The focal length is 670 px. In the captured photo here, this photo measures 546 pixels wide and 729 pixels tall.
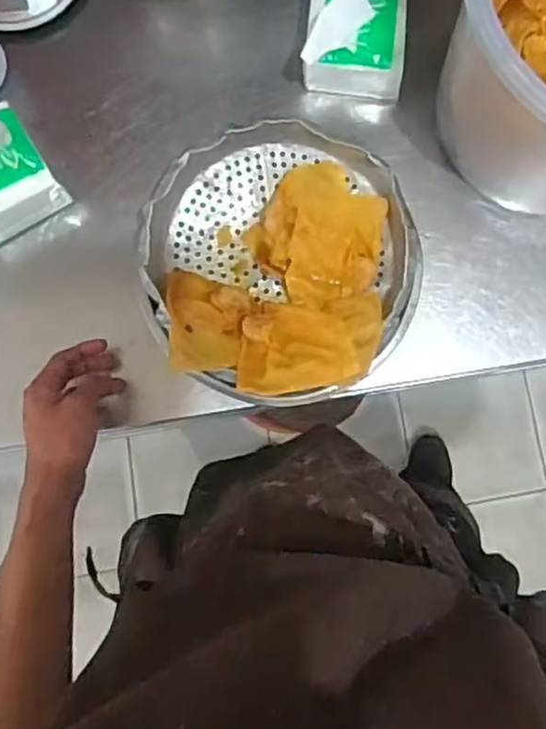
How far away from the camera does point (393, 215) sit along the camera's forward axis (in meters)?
0.62

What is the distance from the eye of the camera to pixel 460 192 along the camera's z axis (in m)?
0.69

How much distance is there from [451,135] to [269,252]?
0.23 meters

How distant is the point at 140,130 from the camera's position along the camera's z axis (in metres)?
0.69

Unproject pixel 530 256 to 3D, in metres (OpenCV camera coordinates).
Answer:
(0.277, -0.116, 0.685)

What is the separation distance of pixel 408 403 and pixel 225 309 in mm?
973

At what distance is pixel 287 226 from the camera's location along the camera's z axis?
2.065 feet

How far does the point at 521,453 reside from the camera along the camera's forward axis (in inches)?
59.33

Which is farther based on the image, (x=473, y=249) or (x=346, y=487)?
(x=473, y=249)

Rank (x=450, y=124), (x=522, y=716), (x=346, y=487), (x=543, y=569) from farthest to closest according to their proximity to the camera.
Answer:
(x=543, y=569)
(x=450, y=124)
(x=346, y=487)
(x=522, y=716)

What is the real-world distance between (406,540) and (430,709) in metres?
0.16

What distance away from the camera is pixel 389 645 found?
1.043 feet

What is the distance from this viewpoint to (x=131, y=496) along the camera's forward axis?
1.50 m

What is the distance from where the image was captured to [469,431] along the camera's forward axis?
1.52 metres

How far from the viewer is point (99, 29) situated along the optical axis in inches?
29.09

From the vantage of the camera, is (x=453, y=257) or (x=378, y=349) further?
(x=453, y=257)

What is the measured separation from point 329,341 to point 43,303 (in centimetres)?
30.9

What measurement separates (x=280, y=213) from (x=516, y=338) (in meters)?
0.28

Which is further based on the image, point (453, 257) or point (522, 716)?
point (453, 257)

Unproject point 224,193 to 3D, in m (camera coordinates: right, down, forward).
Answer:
(-0.047, -0.170, 0.647)

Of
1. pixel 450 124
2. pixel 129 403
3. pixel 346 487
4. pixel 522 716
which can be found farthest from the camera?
pixel 129 403

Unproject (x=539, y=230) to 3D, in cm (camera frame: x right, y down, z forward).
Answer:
(28.8, -14.5, 68.6)

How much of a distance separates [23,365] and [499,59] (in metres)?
0.53
